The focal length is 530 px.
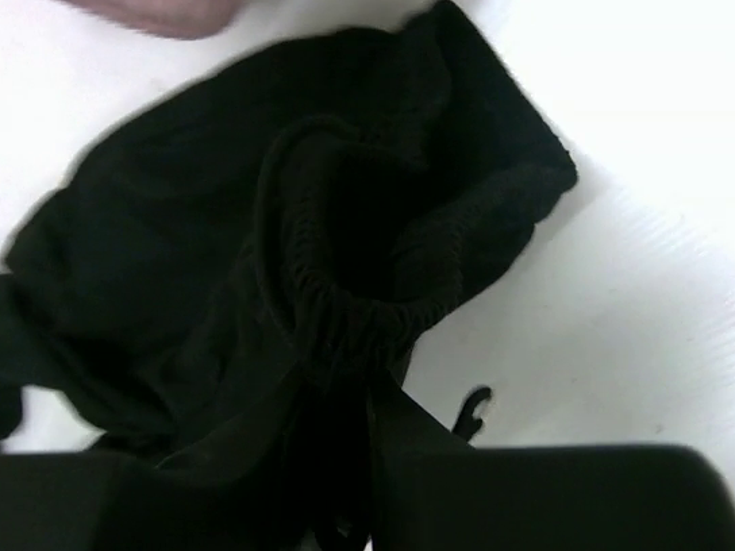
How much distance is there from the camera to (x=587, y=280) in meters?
0.252

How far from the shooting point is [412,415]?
0.306 ft

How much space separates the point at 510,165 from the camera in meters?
0.236

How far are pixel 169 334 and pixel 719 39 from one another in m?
0.346

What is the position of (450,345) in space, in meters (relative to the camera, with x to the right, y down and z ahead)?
(0.046, 0.038, 0.293)

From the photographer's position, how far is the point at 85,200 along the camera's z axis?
360 millimetres

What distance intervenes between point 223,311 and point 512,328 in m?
0.177

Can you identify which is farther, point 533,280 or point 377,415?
point 533,280

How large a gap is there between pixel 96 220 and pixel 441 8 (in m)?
0.260

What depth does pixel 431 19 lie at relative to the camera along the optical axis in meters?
0.253

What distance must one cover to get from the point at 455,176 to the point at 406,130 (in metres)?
0.029

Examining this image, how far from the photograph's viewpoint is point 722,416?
0.238 meters

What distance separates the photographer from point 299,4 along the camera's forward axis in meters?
0.290

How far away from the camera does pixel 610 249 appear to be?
245mm

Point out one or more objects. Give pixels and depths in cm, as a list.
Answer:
- gathered waistband [331,297]: 12.2 cm

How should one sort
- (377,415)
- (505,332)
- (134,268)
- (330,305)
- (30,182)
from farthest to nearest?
(30,182) → (134,268) → (505,332) → (330,305) → (377,415)

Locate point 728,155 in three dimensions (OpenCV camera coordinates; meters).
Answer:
(0.147, -0.048, 0.216)

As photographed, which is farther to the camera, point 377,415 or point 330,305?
point 330,305
